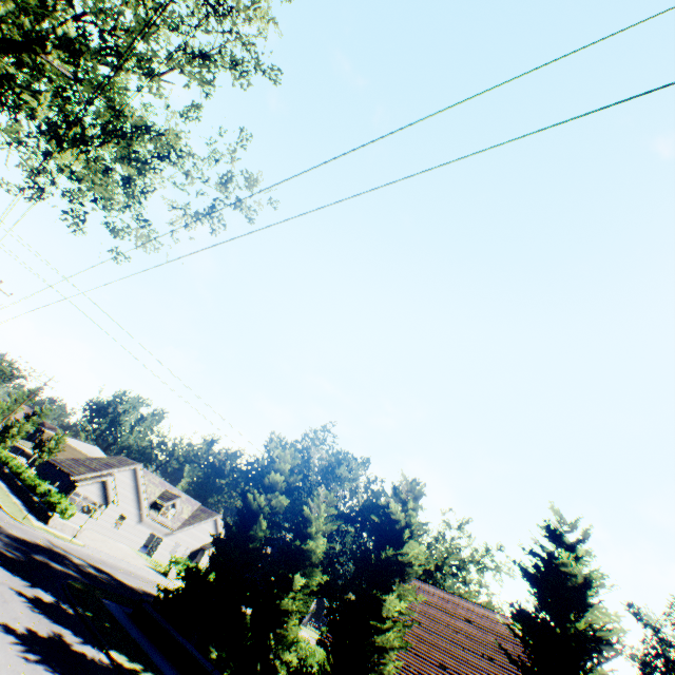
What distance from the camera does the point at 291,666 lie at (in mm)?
14188

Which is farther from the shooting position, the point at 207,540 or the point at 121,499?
the point at 207,540

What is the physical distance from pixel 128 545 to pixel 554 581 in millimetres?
46303

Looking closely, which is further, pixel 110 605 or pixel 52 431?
pixel 52 431

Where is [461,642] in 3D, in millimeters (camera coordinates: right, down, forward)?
(5760, 14192, 15688)

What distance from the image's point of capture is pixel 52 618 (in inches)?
503

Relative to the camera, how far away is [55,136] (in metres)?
17.4

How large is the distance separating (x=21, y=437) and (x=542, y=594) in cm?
7209

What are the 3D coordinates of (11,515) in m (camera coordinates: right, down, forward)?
(-23.08, 12.56, 23.86)

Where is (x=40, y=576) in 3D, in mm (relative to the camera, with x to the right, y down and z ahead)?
(-14144, 11380, 16078)

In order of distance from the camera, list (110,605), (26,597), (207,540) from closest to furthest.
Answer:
1. (26,597)
2. (110,605)
3. (207,540)

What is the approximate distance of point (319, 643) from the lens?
625 inches

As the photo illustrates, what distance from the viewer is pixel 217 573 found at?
17.9m

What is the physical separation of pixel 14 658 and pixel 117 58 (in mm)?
18628

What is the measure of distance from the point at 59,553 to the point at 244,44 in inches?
1181

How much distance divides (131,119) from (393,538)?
2082 cm

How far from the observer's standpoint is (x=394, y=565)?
1412 cm

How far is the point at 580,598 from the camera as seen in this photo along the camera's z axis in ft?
35.9

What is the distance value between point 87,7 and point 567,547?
913 inches

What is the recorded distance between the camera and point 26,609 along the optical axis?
488 inches

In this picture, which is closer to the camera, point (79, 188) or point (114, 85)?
point (114, 85)

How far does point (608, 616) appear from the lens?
1069 centimetres

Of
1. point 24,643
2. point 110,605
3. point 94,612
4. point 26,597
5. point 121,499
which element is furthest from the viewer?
point 121,499
